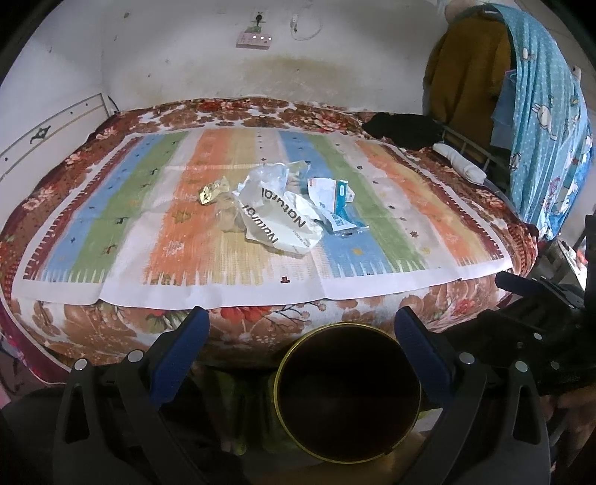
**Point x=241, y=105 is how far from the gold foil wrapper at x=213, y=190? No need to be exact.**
About 89cm apart.

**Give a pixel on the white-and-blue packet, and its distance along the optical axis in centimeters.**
x=337, y=198, 51cm

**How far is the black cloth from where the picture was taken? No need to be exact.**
116cm.

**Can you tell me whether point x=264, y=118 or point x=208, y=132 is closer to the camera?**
That's point x=208, y=132.

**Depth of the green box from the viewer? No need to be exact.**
I don't see any green box in this image.

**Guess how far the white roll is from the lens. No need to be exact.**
I'd estimate 93cm.

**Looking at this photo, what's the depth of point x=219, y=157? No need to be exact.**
I'd estimate 65cm.

